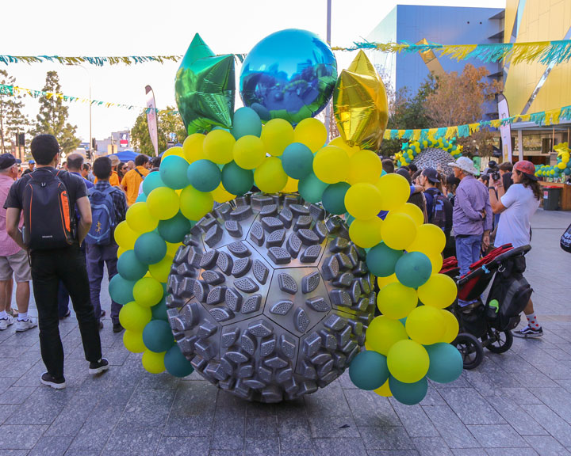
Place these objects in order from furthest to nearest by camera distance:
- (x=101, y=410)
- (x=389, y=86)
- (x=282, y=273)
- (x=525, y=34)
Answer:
(x=389, y=86) → (x=525, y=34) → (x=101, y=410) → (x=282, y=273)

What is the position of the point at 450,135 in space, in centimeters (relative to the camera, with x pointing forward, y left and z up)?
(1716, -587, 328)

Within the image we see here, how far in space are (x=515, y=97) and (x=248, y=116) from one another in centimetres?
3337

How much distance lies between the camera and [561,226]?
1560 cm

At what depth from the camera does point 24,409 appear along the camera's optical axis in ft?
12.2

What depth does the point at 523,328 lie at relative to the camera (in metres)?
5.73

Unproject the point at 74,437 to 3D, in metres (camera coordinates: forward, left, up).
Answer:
(3.33, 1.46, -1.45)

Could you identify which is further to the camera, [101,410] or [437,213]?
[437,213]

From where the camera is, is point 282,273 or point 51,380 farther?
point 51,380

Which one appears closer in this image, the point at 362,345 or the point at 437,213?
the point at 362,345

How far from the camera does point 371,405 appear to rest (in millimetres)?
3867

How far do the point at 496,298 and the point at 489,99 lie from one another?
35.7 metres

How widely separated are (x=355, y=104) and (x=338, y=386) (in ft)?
7.88

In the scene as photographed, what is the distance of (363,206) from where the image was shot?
317 centimetres

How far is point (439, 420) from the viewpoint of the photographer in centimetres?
364

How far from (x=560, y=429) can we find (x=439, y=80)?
3789 centimetres

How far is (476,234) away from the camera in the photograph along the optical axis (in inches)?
259

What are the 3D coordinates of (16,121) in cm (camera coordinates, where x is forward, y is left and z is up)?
(5606, 3124, 1238)

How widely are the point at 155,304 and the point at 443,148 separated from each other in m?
15.4

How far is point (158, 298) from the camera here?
3771 millimetres

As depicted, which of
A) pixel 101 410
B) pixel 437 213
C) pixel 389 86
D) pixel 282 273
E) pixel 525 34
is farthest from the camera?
pixel 389 86

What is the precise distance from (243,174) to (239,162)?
182 millimetres

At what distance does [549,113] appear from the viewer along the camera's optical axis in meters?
9.95
